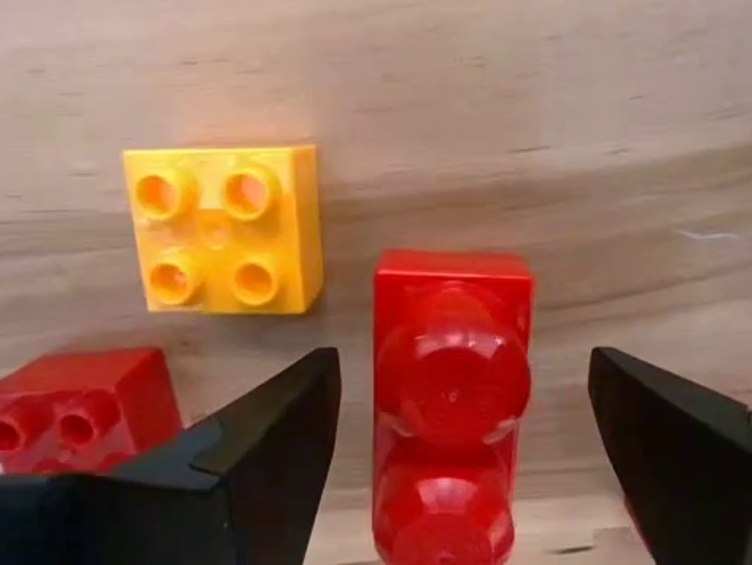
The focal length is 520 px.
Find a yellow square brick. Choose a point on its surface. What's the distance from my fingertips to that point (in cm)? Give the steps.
Where the fingertips would meet: pixel (473, 368), depth ≈ 10.9 cm
Yellow square brick: pixel (223, 228), depth ≈ 9.5 cm
Forward = object depth - fingertip depth = 9.5 - 10.9 = -1.4 cm
Right of the fingertips ≈ -4.8 cm
Down from the fingertips ≈ -2.8 cm
Distance = √(forward² + right² + down²) = √((-1.4)² + (-4.8)² + (-2.8)²) = 5.7 cm
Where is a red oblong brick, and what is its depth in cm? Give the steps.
Position in the image: (450, 397)
Opposite edges: (374, 407), (525, 408)
Size in pixels = √((525 - 374)² + (408 - 407)²) = 151 px
Actual size ≈ 2.6 cm
Distance from the camera = focal length × actual size / size in pixels = 520 × 2.6 / 151 = 9.0 cm
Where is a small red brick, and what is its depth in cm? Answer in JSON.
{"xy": [72, 409], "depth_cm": 10.7}
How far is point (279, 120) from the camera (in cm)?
11.2
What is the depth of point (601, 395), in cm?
10.1
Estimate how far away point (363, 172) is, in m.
0.114
